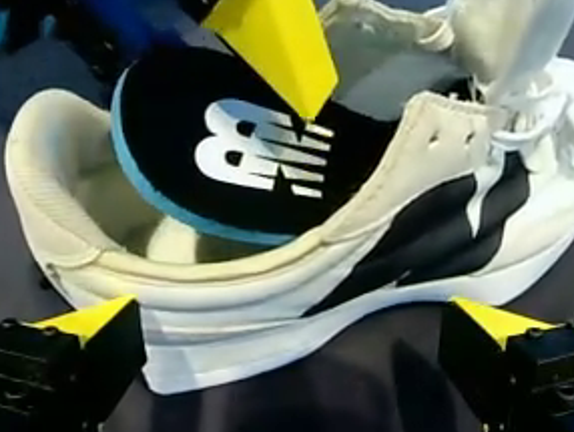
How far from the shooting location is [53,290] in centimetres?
19.6

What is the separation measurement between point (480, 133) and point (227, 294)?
80 millimetres

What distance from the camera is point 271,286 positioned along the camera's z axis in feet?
0.36

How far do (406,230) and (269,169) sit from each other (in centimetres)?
4.1

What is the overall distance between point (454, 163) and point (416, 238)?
0.02 meters

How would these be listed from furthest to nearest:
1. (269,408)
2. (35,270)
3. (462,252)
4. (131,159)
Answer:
(35,270) → (269,408) → (462,252) → (131,159)

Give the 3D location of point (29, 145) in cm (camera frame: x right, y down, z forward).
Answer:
(-6.9, -1.6, 9.7)

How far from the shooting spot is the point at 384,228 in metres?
0.11

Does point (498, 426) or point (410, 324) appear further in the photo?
point (410, 324)

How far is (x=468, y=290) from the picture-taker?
0.16 meters

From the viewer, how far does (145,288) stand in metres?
0.11

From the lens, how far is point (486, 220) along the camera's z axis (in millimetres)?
128

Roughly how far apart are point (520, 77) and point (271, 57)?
69 millimetres

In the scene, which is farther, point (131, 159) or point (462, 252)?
point (462, 252)

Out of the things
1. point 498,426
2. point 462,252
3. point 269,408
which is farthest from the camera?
point 269,408

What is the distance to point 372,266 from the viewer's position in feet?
0.39

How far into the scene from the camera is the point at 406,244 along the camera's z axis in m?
0.12

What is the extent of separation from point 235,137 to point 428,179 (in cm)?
5.4

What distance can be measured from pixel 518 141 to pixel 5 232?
262 millimetres

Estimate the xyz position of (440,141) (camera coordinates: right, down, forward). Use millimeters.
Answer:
(38, -18, 100)

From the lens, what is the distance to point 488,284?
154 millimetres

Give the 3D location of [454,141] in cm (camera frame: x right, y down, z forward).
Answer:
(4.3, -1.8, 10.1)

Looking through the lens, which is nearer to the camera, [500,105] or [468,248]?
[500,105]
